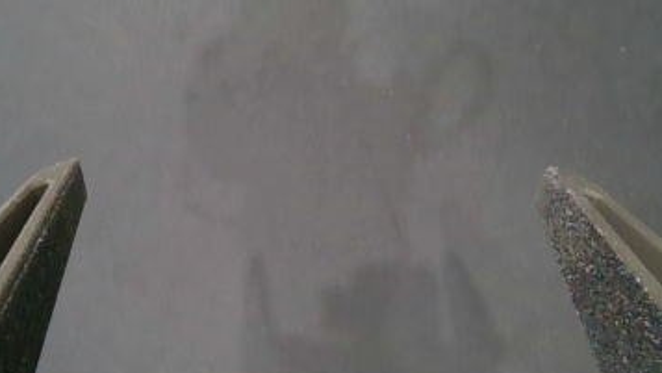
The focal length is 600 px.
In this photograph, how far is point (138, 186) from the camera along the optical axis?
1.087 feet

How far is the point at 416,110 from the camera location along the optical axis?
0.326 m

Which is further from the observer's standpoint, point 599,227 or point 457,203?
point 457,203

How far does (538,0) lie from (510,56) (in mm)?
33

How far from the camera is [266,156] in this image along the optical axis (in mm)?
329

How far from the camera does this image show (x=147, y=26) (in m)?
0.340

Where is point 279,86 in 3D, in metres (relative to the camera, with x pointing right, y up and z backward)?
(-0.030, 0.055, -0.332)

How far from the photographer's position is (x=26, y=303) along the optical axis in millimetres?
88

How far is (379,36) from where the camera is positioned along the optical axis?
0.332 m

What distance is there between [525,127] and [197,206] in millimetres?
178

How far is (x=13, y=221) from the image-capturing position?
0.097 meters

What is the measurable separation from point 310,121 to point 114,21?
0.131 m

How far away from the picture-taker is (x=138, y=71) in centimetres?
33.8

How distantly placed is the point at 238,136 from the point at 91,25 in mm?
112

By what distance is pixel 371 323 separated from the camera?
0.317 m

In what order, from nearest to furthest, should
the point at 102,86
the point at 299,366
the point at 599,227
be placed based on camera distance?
the point at 599,227
the point at 299,366
the point at 102,86

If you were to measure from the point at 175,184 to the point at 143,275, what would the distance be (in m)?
0.054

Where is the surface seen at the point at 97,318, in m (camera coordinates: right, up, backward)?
(-0.132, -0.074, -0.325)

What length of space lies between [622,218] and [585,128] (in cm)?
22.3

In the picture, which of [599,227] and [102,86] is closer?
[599,227]

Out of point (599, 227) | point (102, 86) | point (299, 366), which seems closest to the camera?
point (599, 227)

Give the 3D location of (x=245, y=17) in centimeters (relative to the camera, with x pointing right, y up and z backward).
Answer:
(-4.9, 9.5, -33.8)

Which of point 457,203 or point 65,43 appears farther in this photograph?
point 65,43
